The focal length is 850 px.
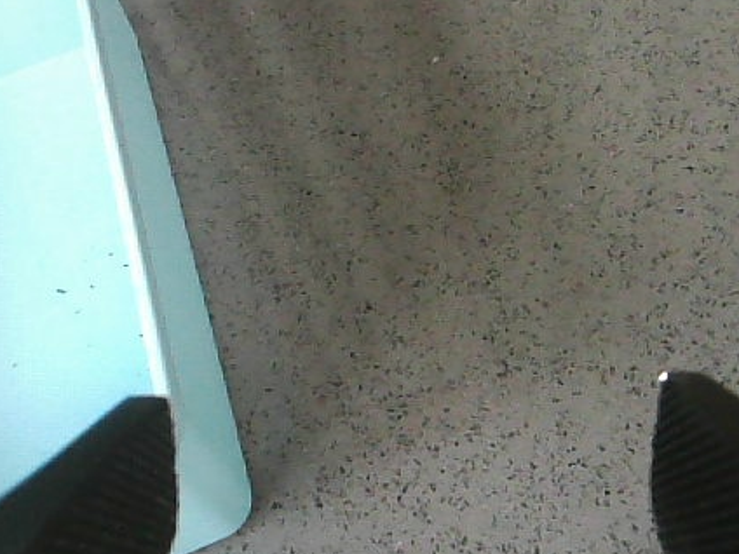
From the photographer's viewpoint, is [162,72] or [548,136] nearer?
[548,136]

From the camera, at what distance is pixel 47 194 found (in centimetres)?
44.1

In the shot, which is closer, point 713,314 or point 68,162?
point 713,314

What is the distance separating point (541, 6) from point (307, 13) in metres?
0.130

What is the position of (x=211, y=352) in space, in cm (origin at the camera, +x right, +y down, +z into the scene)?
(-6.3, 3.0, 35.6)

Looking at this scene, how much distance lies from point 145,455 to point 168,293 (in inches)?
8.09

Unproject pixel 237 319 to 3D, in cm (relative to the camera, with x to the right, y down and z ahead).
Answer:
(-5.7, 1.8, 38.0)

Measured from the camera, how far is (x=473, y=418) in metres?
0.331

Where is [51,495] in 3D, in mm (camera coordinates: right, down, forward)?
(-31, 21, 89)

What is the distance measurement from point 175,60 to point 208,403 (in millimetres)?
239

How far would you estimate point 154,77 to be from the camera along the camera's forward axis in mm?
473

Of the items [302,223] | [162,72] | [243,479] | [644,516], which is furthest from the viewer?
[162,72]

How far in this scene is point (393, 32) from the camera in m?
0.451

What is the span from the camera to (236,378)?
0.365 metres

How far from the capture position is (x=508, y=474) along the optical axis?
0.317 m

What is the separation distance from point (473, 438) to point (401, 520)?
40 mm

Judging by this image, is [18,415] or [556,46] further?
[556,46]

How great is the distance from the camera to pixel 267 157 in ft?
1.392

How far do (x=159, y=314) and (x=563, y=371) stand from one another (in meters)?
0.154

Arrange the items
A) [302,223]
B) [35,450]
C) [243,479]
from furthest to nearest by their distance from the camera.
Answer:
1. [302,223]
2. [35,450]
3. [243,479]

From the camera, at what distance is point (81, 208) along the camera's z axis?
431 millimetres

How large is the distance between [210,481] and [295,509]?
54 mm

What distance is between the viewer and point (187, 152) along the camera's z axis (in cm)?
43.8
